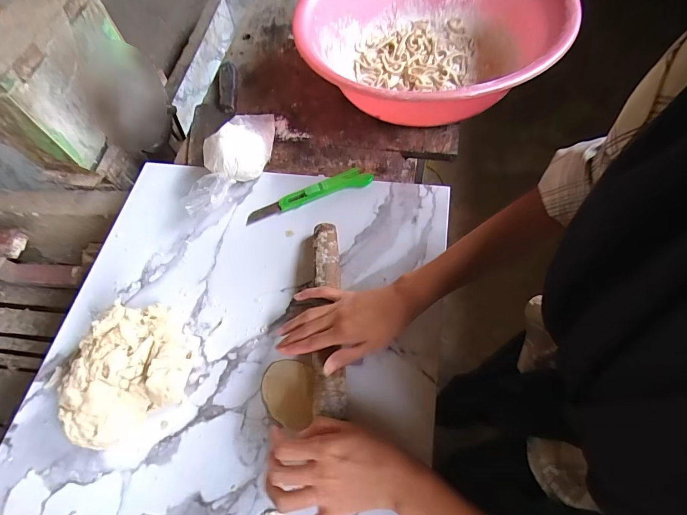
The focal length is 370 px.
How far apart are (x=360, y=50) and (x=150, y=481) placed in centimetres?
74.7

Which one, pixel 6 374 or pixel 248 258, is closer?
pixel 248 258

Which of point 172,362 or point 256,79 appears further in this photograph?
point 256,79

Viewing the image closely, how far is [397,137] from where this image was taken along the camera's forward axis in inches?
23.62

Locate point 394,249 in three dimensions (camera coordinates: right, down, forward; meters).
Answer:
(0.069, -0.011, 0.495)

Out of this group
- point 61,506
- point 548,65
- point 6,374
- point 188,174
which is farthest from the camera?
point 6,374

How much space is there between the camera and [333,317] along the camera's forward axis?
1.325ft

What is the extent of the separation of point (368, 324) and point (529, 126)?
1.573 metres

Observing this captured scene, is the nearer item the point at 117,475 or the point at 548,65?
the point at 117,475

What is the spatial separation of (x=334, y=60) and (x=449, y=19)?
0.254 meters

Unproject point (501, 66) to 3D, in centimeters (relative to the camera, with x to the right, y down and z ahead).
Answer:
(27.4, -33.1, 63.7)

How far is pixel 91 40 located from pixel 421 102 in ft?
2.639

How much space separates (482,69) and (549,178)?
14.63 inches

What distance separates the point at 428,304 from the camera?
398 millimetres

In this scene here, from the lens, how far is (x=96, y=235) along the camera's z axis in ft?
3.081

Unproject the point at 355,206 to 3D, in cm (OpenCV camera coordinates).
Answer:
(1.8, -7.4, 53.3)

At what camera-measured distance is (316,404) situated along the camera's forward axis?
0.390 meters

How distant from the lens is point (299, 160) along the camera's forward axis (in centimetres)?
59.5

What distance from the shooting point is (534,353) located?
0.459m

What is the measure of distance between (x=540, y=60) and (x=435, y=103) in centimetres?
15.1

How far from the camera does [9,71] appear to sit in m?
0.665

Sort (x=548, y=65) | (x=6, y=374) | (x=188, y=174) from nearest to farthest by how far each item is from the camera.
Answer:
(x=548, y=65), (x=188, y=174), (x=6, y=374)

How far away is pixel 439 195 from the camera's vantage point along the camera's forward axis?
1.743 ft
